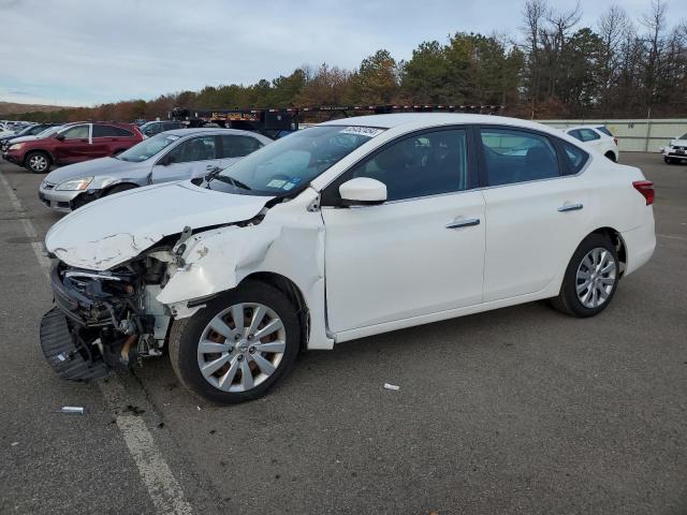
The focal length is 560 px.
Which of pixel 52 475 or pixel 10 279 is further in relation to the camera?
pixel 10 279

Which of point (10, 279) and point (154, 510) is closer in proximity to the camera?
point (154, 510)

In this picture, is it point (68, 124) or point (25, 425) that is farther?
point (68, 124)

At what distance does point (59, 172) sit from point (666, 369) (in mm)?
9265

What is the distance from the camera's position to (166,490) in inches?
103

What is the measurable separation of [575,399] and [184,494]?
2.34m

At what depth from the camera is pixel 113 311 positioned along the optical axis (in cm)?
309

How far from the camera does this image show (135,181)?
28.7ft

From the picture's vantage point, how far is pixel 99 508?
2482mm

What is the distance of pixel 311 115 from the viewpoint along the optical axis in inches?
1043

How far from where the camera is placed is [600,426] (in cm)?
316

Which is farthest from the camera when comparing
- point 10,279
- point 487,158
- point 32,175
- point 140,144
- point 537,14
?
point 537,14

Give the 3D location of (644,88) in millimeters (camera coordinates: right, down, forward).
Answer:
(28230, -15851, 52719)

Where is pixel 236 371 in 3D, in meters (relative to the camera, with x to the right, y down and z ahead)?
(-0.63, 0.67, 3.32)

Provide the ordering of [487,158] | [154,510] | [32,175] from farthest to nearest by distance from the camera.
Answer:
[32,175] > [487,158] > [154,510]

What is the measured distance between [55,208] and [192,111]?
8.60 metres

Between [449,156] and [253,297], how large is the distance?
177cm

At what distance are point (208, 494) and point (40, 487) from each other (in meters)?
0.78

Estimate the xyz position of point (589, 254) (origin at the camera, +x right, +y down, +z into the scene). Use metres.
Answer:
(2.04, -0.02, 4.66)

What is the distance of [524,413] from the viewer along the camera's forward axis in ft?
10.8

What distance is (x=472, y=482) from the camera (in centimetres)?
268

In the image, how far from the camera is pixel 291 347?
344 cm

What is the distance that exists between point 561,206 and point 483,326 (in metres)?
1.15
